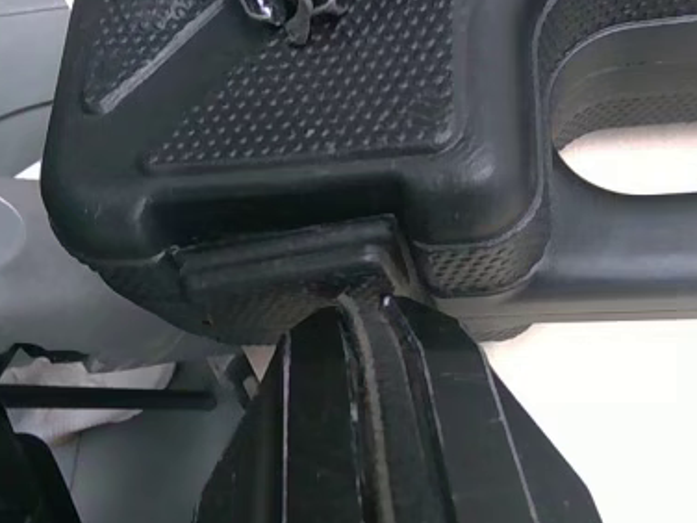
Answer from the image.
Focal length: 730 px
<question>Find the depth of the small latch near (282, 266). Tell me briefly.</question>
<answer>The range from the camera to the small latch near (282, 266) is 9.4 cm.</answer>
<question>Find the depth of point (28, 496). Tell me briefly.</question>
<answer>The range from the camera to point (28, 496) is 28.3 cm.</answer>
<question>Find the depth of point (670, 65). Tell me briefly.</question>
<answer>The range from the camera to point (670, 65) is 11.6 cm.</answer>
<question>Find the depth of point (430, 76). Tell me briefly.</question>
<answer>The range from the camera to point (430, 76) is 8.5 cm.</answer>
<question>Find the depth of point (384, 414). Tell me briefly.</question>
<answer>The range from the camera to point (384, 414) is 6.7 cm.</answer>
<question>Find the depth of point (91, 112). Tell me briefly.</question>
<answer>The range from the camera to point (91, 112) is 9.6 cm.</answer>
